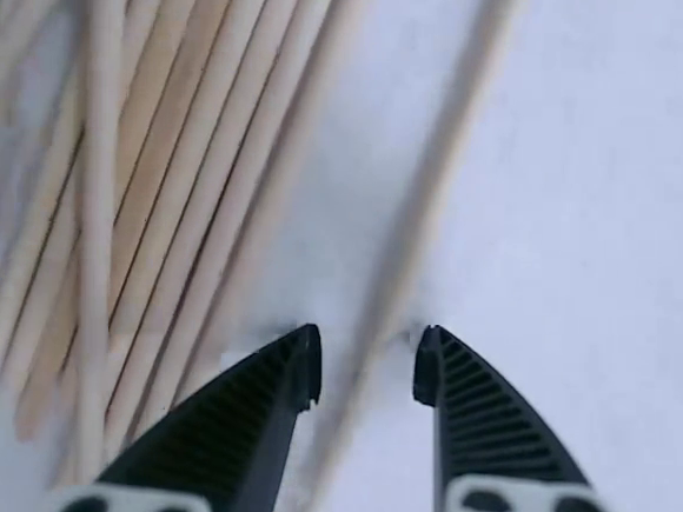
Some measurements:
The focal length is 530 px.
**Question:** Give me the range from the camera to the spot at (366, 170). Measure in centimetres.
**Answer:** ~13.1 cm.

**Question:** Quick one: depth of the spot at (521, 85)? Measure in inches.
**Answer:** ~5.0 in.

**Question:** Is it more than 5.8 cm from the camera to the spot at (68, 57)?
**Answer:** Yes.

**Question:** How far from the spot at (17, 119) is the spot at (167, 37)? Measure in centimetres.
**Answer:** ~3.9 cm.

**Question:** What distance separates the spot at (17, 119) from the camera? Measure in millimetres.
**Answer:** ~117 mm.

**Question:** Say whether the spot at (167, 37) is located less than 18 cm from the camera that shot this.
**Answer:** Yes.

